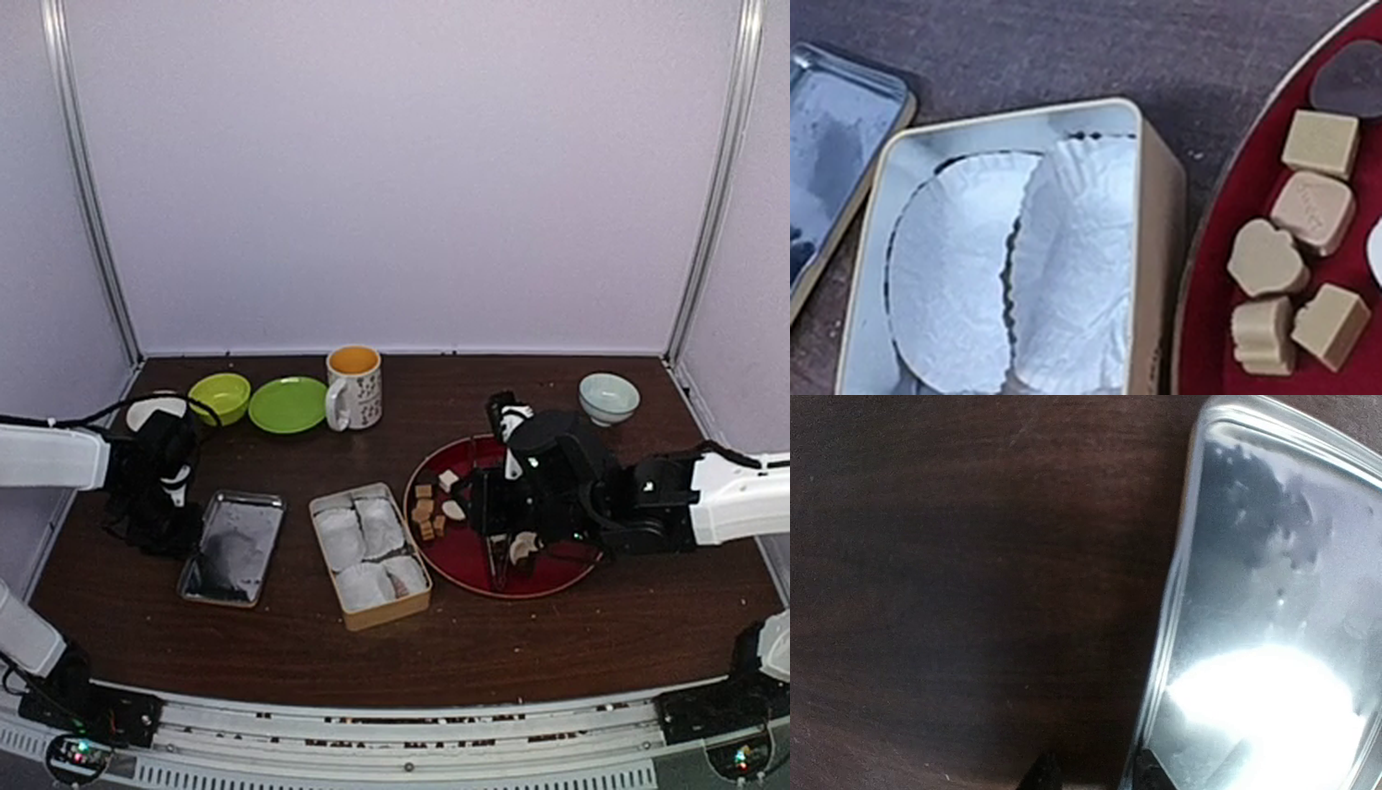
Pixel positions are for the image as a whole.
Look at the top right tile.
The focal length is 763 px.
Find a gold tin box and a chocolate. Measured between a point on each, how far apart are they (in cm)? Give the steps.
Gold tin box: pixel (1161, 326), depth ≈ 24.7 cm
Chocolate: pixel (1313, 214), depth ≈ 25.8 cm
Gap in the image plane ≈ 6.4 cm
Depth gap = 25.8 - 24.7 = 1.1 cm
Total distance = √(gap in the image plane² + depth gap²) = √(6.4² + 1.1²) = 6.5 cm
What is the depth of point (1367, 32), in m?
0.28
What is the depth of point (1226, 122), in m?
0.30
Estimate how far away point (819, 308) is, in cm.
33.3
